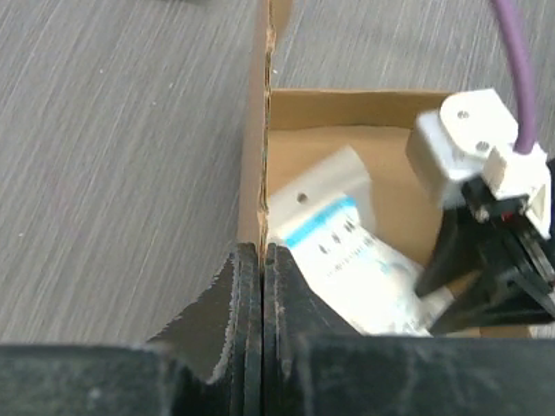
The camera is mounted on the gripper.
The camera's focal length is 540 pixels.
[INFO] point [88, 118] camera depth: 46 cm
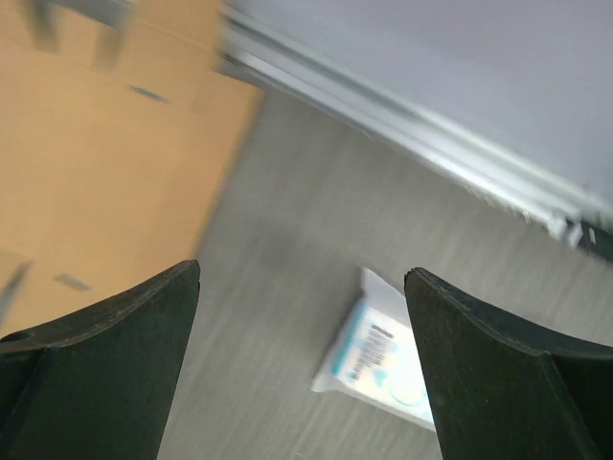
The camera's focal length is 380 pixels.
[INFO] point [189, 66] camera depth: 31 cm
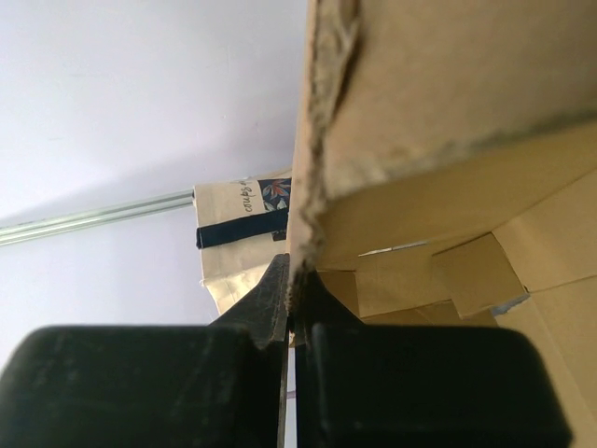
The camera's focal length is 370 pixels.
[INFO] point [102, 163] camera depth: 72 cm
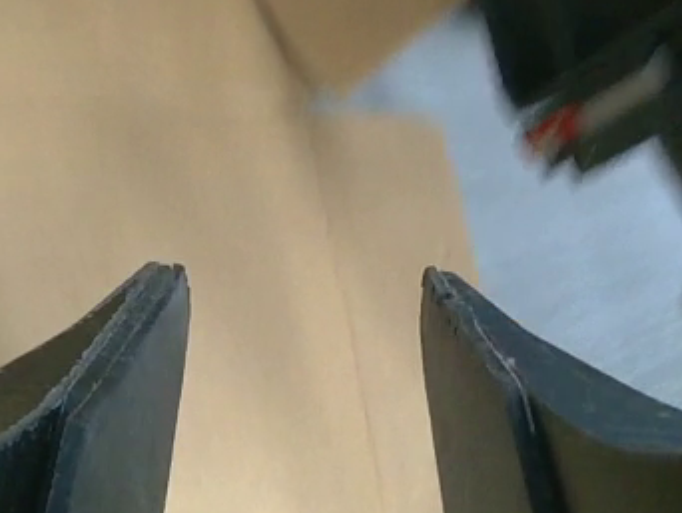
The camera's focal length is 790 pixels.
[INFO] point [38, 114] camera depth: 25 cm
